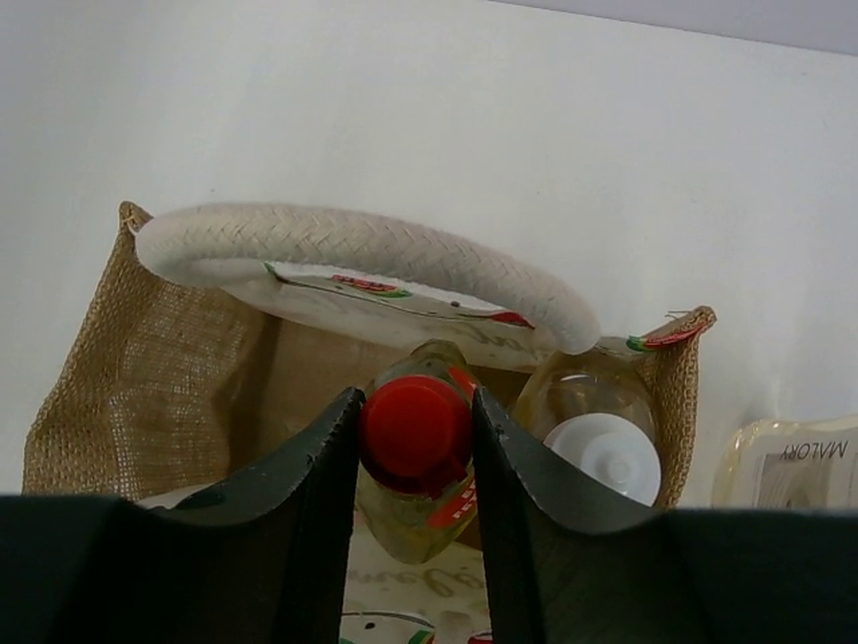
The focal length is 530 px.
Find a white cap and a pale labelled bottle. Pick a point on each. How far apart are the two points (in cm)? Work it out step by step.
White cap: at (606, 446), depth ≈ 13.7 cm
Pale labelled bottle: at (416, 475), depth ≈ 12.2 cm
Difference in the image plane ≈ 5.0 cm
Depth difference = 13.7 − 12.2 = 1.5 cm
Straight-line distance = √(difference in the image plane² + depth difference²) = √(5.0² + 1.5²) = 5.2 cm
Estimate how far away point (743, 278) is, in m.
0.340
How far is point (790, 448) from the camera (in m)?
0.248
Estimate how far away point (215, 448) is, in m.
0.272
